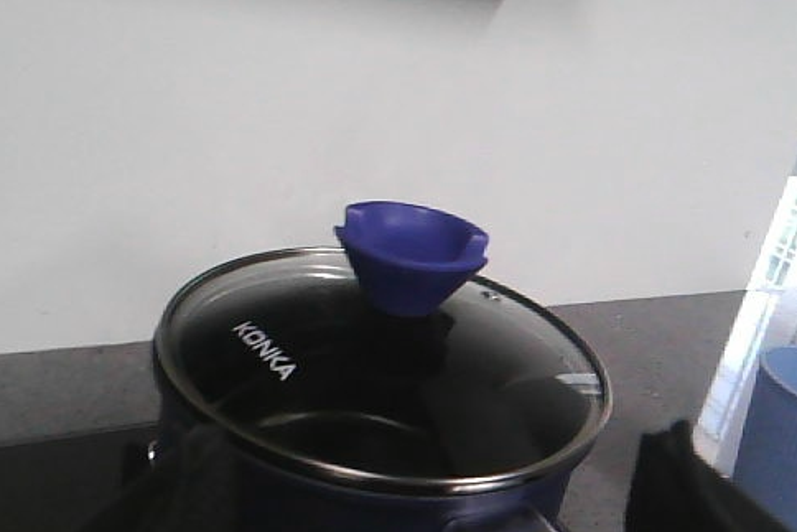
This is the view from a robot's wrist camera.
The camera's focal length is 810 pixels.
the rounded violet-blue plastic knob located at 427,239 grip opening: 45 millimetres.
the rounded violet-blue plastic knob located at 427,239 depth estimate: 309 millimetres.
